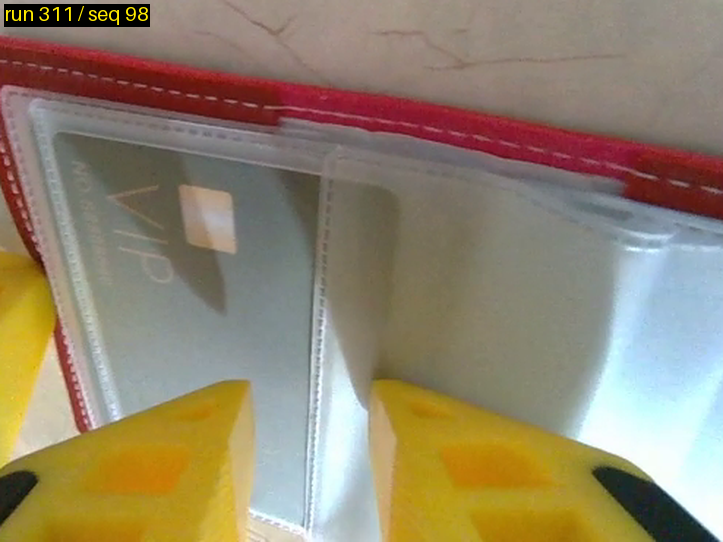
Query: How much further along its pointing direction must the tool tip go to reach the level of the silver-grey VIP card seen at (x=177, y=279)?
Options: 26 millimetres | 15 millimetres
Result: 15 millimetres
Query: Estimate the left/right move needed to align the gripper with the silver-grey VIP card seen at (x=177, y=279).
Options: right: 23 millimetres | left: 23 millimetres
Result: left: 23 millimetres
